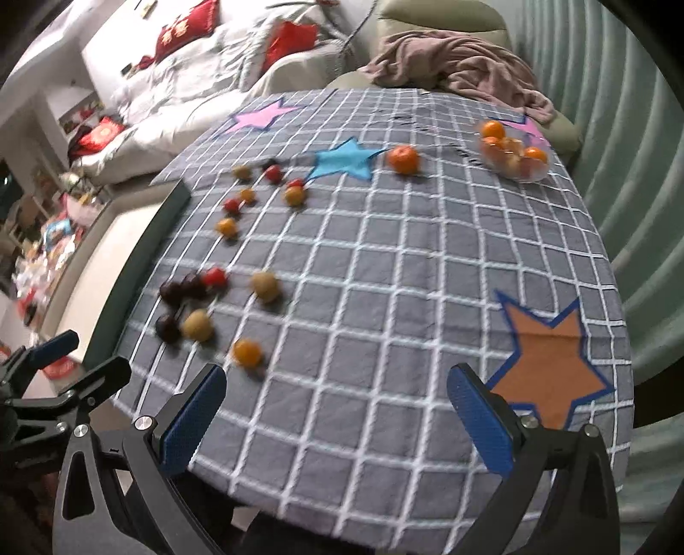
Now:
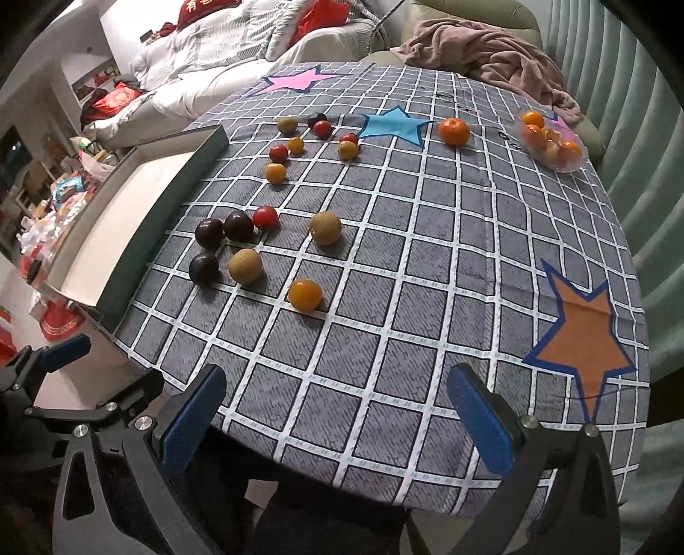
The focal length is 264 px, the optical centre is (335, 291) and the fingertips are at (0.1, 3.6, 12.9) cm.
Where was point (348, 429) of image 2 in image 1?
[287, 471]
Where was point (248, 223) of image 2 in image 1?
[201, 283]
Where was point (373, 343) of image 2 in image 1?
[308, 394]
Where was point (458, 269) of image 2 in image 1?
[394, 316]
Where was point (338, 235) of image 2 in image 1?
[277, 292]
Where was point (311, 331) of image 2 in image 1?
[255, 384]
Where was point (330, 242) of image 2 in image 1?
[270, 299]
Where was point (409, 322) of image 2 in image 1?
[343, 373]
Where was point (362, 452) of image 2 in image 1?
[301, 490]
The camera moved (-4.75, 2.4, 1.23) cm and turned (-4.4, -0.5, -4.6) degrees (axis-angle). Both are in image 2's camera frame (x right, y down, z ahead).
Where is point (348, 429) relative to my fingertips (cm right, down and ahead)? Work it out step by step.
Same point in image 1: (287, 471)
Lens distortion: too large to triangulate
Estimated depth ≈ 14.2 cm
Right of the camera ≈ 0.8 cm
Down from the camera ≈ 8.2 cm
From the fingertips = (right, down, depth) - fingertips = (0.8, 8.2, 14.2) - (0.1, 3.6, 12.9) = (0.7, 4.6, 1.3) cm
Would the fingertips close on that exact spot? no
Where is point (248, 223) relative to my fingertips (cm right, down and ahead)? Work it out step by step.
Same point in image 1: (201, 283)
Lens distortion: too large to triangulate
Estimated depth ≈ 21.2 cm
Right of the camera ≈ -7.5 cm
Down from the camera ≈ -5.9 cm
From the fingertips = (right, down, depth) - fingertips = (-7.5, -5.9, 21.2) - (0.1, 3.6, 12.9) = (-7.6, -9.5, 8.3) cm
Would the fingertips close on that exact spot? no
